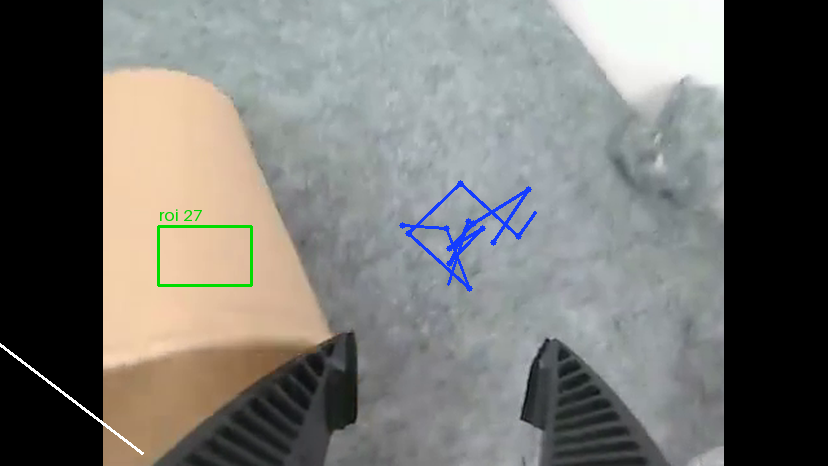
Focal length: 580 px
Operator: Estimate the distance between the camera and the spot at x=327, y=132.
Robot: 220mm.
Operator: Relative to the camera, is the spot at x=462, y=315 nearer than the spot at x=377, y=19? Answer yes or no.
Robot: Yes.
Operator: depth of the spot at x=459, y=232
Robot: 220mm.
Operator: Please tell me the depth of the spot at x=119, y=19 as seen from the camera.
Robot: 210mm.
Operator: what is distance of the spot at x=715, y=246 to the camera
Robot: 272mm.
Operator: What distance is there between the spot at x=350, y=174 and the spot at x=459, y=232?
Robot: 46mm.
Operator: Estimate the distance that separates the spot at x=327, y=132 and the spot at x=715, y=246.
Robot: 183mm.
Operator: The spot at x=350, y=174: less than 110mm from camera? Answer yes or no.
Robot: No.
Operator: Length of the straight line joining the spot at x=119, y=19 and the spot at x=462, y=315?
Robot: 162mm.
